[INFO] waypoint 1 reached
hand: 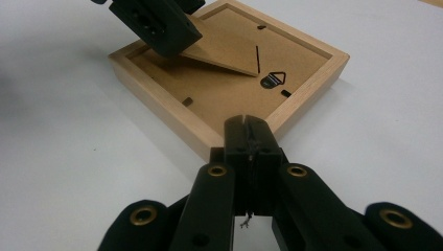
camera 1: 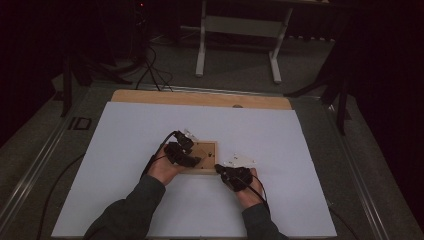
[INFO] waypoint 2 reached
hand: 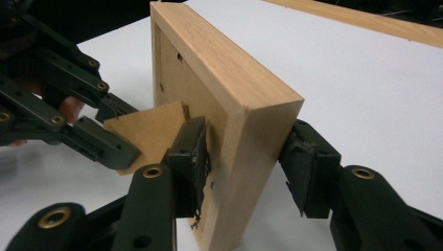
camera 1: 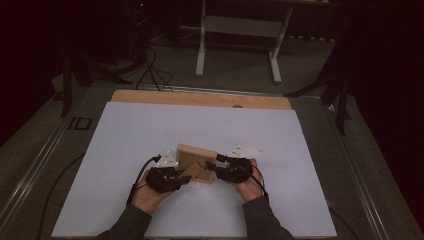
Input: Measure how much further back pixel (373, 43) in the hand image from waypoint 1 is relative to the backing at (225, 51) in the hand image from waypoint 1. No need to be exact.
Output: 0.07 m
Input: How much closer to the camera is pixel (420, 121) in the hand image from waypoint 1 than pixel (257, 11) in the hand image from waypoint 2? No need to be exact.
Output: 0.25 m
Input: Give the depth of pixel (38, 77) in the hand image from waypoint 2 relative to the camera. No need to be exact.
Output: 0.16 m
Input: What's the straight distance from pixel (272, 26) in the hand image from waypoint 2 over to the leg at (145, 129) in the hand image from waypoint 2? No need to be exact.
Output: 0.30 m
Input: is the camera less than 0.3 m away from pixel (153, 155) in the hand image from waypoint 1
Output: yep
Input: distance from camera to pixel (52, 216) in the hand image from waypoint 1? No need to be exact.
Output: 0.12 m
